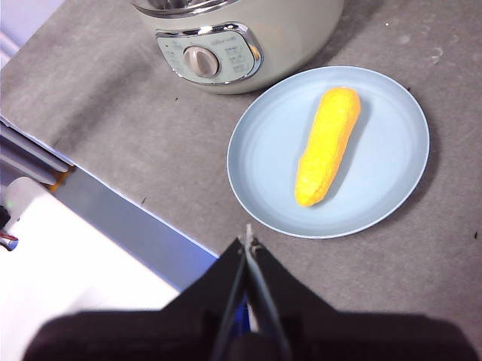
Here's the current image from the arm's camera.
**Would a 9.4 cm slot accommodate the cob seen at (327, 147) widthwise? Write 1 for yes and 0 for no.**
1

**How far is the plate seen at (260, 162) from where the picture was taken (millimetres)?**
377 mm

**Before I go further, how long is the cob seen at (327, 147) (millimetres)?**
130 mm

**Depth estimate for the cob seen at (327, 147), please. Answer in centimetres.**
32.3 cm

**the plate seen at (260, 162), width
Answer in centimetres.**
19.7 cm

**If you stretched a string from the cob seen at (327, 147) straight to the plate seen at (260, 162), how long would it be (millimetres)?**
83 mm

